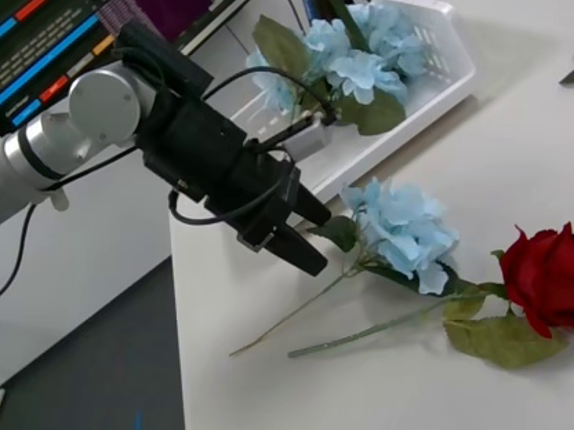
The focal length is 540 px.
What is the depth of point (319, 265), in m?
0.54
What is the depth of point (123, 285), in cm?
290.4
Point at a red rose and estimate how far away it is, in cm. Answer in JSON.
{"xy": [542, 276], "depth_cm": 37.1}
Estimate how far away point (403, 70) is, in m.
0.79
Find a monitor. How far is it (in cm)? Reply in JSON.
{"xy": [21, 36], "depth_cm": 182.9}
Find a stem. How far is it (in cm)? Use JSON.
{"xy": [352, 273], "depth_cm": 59.7}
